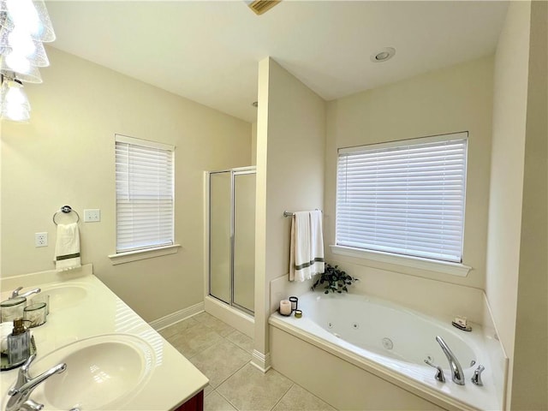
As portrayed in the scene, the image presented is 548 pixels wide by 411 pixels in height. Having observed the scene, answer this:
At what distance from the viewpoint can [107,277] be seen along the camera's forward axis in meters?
2.01

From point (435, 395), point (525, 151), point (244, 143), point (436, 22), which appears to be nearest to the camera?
point (525, 151)

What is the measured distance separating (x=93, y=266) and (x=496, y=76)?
11.8ft

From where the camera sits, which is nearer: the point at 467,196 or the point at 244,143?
the point at 467,196

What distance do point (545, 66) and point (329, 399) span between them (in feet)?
7.17

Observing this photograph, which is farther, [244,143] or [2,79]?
[244,143]

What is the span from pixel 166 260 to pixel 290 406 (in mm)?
1785

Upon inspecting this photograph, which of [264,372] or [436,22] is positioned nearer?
[436,22]

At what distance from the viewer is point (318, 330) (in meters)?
1.70

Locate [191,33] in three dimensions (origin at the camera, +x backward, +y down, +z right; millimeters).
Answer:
(-1548, -1215, -585)

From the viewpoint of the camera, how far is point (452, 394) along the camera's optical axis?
3.85 feet

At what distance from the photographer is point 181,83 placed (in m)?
2.22

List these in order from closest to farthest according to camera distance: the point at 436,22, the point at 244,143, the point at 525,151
the point at 525,151, the point at 436,22, the point at 244,143

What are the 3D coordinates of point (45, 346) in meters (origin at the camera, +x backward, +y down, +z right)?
(-1.00, 0.64, -1.04)

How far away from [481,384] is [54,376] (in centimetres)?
211

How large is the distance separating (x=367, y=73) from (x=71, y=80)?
2.52 metres

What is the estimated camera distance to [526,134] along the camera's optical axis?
2.98ft

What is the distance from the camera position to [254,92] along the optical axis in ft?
7.88

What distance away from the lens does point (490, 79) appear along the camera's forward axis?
5.65ft

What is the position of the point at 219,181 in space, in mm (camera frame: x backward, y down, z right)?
(-2715, -292, -675)

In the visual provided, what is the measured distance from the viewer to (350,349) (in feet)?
4.92

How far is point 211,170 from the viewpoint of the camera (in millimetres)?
2795

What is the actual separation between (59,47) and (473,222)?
3.59 m
